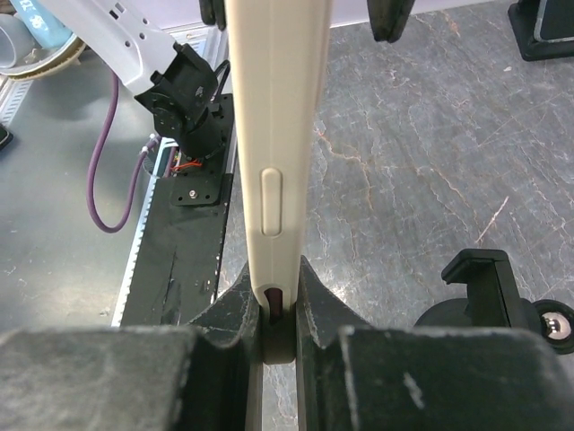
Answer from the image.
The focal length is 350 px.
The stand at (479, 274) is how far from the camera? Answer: 0.191 m
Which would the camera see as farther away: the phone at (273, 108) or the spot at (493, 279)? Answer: the spot at (493, 279)
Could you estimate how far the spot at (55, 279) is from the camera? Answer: 0.470 m
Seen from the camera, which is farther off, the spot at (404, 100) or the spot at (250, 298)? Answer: the spot at (404, 100)
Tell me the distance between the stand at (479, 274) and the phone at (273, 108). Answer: 0.178 m
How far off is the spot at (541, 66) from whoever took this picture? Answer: 0.458 m
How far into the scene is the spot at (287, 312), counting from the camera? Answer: 0.103 m
